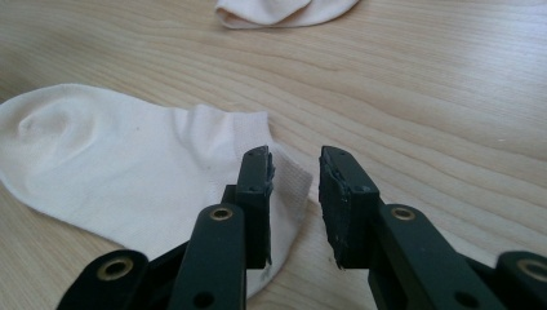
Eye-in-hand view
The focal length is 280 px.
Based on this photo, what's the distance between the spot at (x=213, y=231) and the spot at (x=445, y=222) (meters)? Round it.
around 0.10m

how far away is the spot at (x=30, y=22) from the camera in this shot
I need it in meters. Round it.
around 0.28m

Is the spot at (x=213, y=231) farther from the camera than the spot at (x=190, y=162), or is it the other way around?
the spot at (x=190, y=162)

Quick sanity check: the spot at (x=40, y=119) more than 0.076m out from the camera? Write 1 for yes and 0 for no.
1

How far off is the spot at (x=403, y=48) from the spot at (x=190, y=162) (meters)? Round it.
around 0.14m

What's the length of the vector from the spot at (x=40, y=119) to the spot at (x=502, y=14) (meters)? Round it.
around 0.29m

